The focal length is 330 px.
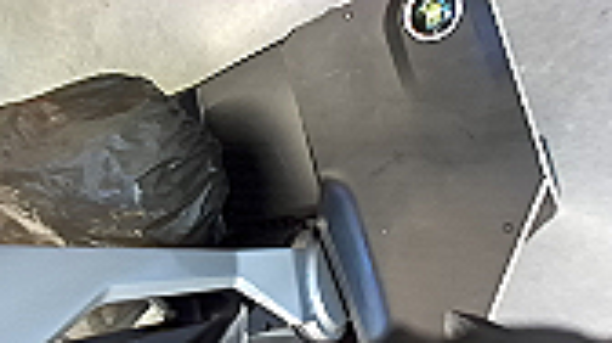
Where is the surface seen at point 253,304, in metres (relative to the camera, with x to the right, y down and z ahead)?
(-0.053, 0.136, 0.336)

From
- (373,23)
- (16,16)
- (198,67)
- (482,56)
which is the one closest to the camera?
(482,56)

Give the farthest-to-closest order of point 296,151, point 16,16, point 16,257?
point 16,16 > point 296,151 > point 16,257

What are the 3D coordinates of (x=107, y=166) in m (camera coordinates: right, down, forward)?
(-0.187, -0.005, 0.311)

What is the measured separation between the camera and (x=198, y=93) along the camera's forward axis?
1.778 feet

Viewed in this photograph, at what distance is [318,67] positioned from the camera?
39.8 centimetres

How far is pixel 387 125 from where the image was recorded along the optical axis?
1.213ft

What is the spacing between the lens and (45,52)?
3.122ft

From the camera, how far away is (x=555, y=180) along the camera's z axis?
323 mm

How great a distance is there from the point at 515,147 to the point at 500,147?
0.040 feet

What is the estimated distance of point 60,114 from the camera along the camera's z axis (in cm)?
32.9

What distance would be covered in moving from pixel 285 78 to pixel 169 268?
318mm

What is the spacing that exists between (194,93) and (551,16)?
578mm

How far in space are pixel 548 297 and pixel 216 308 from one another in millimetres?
608

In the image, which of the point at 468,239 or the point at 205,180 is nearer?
the point at 468,239

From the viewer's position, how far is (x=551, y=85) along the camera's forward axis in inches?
20.94

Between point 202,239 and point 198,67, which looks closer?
point 202,239

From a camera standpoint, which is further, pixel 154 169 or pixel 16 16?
pixel 16 16

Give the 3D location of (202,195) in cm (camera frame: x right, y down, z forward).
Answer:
(-11.6, 2.7, 37.2)

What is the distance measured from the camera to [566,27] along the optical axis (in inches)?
20.01

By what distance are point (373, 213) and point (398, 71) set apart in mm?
162

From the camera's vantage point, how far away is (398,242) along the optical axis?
373 millimetres

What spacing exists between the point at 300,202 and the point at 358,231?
0.106 meters
